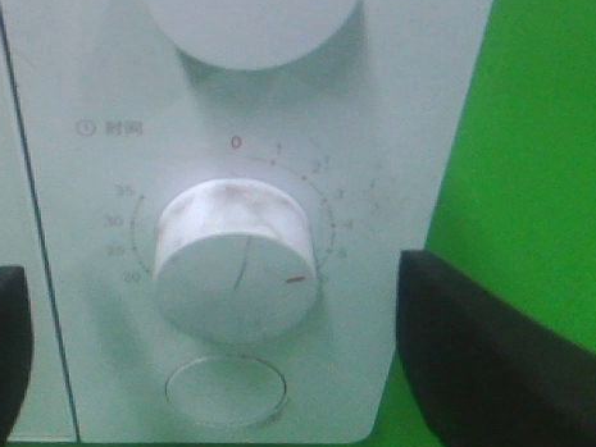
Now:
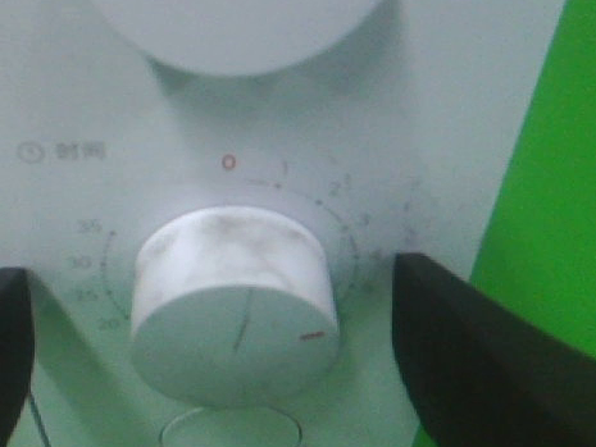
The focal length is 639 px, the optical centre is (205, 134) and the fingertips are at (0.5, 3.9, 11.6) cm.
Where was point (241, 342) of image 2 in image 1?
[240, 282]
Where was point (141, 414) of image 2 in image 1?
[153, 363]
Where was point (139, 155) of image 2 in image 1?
[167, 133]
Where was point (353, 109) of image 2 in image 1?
[330, 104]
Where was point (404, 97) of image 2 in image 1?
[369, 97]
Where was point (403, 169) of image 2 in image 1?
[369, 154]
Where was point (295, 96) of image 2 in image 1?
[288, 92]
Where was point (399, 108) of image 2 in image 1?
[365, 105]
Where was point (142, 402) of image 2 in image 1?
[154, 352]
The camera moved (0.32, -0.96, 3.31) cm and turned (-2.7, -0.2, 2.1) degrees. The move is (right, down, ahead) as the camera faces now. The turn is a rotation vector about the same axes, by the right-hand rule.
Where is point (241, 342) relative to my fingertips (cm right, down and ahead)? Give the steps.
In image 1: (240, 282)
Lens distortion: small
With the camera's turn undone = (240, 282) rotated by (2.7, 0.2, -2.1) degrees = (247, 249)
Parallax in y = 249 - 342 = -93 px
Pixels from centre = 249 - 134 = 115 px
Depth = (focal length * move down - pixels from centre * move ahead) / parallax = (639 * (-0.96) - 115 * 3.31) / (-93) = (-613.44 - 380.65) / (-93) = -994.09 / (-93) = 10.7 cm
Right of the camera = (x - centre x) * depth / focal length = (241 - 205) * 10.7 / 639 = 0.6 cm
Down from the camera = (y - centre y) * depth / focal length = (342 - 134) * 10.7 / 639 = 3.5 cm
From the fingertips = (right, down, depth) - fingertips = (0.6, 3.5, 10.7) - (0.5, 3.9, 11.6) = (0.1, -0.4, -0.9) cm
Between the fingers? yes
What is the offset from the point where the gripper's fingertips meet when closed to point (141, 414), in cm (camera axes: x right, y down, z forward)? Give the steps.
In image 1: (153, 363)
Lens distortion: small
With the camera's turn undone = (153, 363) rotated by (2.7, 0.2, -2.1) degrees = (164, 331)
Parallax in y = 331 - 414 = -83 px
Pixels from centre = 331 - 134 = 197 px
Depth = (focal length * move down - pixels from centre * move ahead) / parallax = (639 * (-0.96) - 197 * 3.31) / (-83) = (-613.44 - 652.07) / (-83) = -1265.51 / (-83) = 15.2 cm
Right of the camera = (x - centre x) * depth / focal length = (141 - 205) * 15.2 / 639 = -1.5 cm
Down from the camera = (y - centre y) * depth / focal length = (414 - 134) * 15.2 / 639 = 6.7 cm
From the fingertips = (right, down, depth) - fingertips = (-1.5, 6.7, 15.2) - (0.5, 3.9, 11.6) = (-2.0, 2.8, 3.6) cm
Between the fingers? no
